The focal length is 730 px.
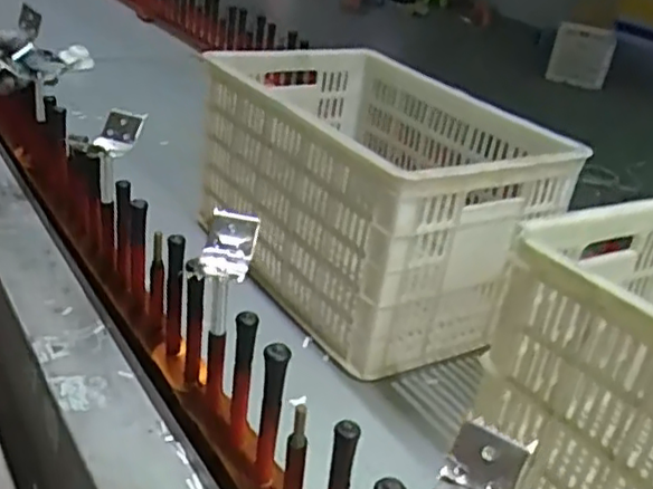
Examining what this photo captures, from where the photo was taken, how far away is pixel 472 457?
0.464 metres

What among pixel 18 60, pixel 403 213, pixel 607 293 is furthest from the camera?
pixel 18 60

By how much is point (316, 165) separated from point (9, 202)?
0.498 meters

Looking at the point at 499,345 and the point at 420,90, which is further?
the point at 420,90

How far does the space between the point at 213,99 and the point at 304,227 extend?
0.886ft

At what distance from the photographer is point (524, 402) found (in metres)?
0.656

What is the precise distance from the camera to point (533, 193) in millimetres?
825

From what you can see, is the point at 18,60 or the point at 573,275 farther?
the point at 18,60

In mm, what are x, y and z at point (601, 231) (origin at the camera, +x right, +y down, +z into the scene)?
(258, -12, 693)

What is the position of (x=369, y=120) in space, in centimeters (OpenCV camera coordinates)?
(6.7, -19.3, 113.5)

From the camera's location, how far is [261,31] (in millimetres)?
1819

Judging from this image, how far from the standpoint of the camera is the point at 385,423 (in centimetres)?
82.7

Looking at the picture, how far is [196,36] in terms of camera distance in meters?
2.028

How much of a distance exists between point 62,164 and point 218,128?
227 millimetres

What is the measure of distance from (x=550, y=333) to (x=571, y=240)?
0.107m

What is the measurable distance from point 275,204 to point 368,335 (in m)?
0.250

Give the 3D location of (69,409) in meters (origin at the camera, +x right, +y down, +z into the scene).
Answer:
(-0.255, 0.164, 0.723)

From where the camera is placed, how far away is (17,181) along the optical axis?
1.128m

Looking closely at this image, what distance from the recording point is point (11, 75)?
3.233 feet

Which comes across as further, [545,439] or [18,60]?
[18,60]

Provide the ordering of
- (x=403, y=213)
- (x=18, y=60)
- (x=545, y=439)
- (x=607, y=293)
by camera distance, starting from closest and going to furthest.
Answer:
(x=607, y=293)
(x=545, y=439)
(x=403, y=213)
(x=18, y=60)

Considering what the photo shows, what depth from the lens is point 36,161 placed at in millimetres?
1108

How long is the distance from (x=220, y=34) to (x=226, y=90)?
1.011 meters
